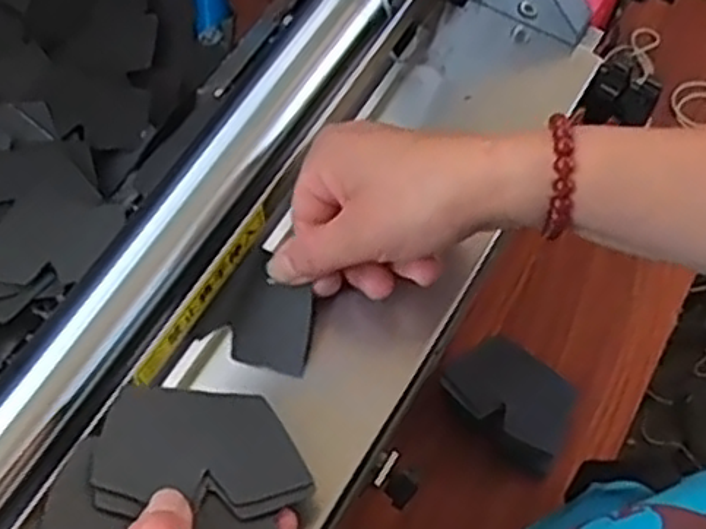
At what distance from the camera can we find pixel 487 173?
1.170ft

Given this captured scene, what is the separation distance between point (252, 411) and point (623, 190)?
182mm

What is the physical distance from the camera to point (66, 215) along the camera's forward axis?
500 millimetres

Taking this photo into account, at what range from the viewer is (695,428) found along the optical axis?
1.310 meters

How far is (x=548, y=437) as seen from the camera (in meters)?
0.570

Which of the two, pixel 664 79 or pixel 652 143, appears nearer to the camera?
pixel 652 143

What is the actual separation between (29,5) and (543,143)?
0.370m

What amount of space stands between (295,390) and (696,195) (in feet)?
0.662

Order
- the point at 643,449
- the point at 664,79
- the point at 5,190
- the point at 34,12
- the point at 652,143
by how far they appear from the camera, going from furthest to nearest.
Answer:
the point at 643,449 → the point at 664,79 → the point at 34,12 → the point at 5,190 → the point at 652,143

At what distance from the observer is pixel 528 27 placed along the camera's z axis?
0.512 meters

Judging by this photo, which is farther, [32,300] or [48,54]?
[48,54]

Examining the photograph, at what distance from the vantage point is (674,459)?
1269 mm

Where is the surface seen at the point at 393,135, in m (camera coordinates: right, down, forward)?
(0.018, -0.057, 0.386)

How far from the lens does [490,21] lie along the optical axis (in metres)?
0.520

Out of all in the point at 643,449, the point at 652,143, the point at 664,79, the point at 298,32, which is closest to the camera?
the point at 652,143

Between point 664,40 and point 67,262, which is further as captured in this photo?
point 664,40

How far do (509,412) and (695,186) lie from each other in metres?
0.269

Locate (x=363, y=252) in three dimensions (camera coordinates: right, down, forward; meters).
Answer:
(0.004, -0.005, 0.381)

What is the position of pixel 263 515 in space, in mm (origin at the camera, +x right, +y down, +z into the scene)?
(-35, 100, 348)

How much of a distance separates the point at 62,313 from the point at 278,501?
15.2 centimetres

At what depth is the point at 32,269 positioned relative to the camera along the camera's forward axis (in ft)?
1.561

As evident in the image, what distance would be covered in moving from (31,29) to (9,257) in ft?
0.569

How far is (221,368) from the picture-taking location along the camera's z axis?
1.383 ft
